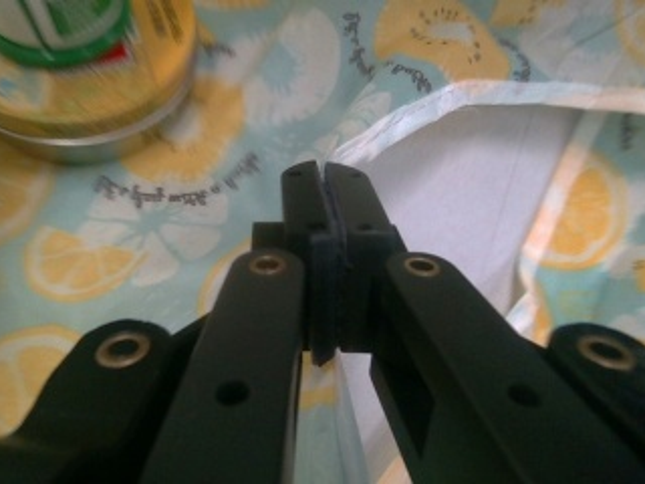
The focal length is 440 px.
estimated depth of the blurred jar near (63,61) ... 11 centimeters
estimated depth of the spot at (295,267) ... 8 centimeters
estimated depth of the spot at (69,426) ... 5 centimeters
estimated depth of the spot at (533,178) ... 16 centimeters
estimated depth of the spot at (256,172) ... 14 centimeters
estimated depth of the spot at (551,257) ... 15 centimeters
